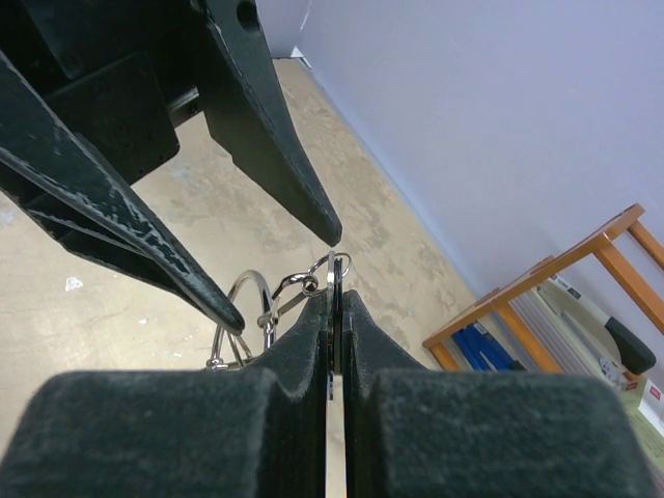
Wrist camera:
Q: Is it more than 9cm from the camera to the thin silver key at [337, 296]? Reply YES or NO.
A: YES
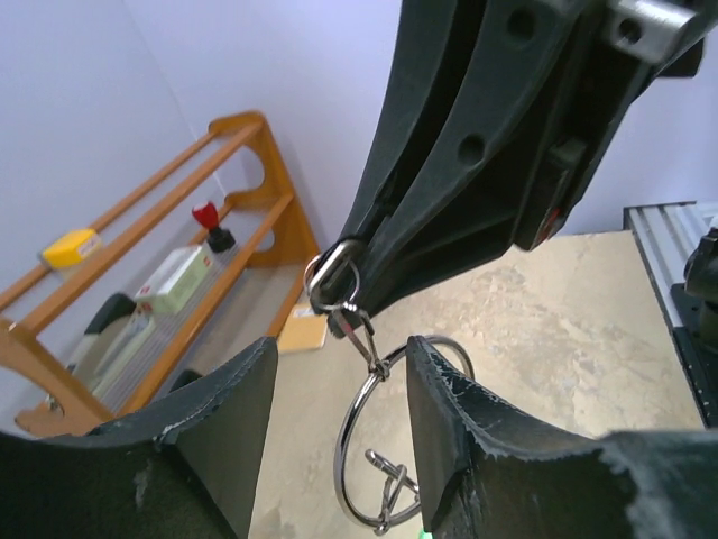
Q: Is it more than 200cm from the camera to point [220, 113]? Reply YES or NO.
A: NO
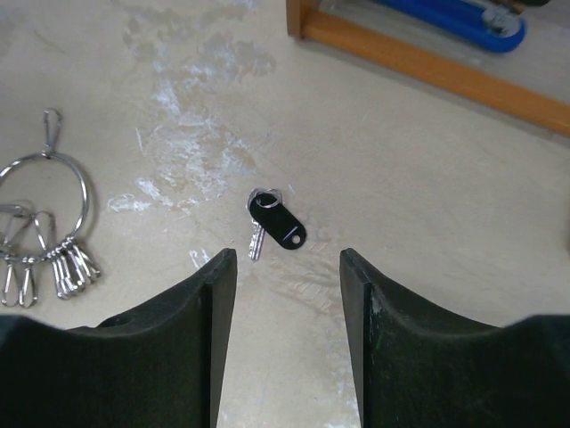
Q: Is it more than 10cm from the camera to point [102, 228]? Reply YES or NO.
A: YES
